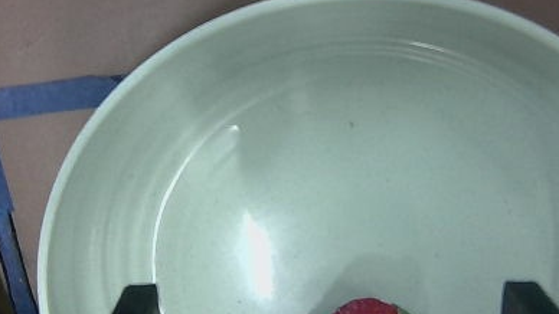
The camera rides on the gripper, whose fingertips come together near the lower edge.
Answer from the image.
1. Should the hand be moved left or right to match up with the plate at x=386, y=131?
right
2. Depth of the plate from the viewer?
205 mm
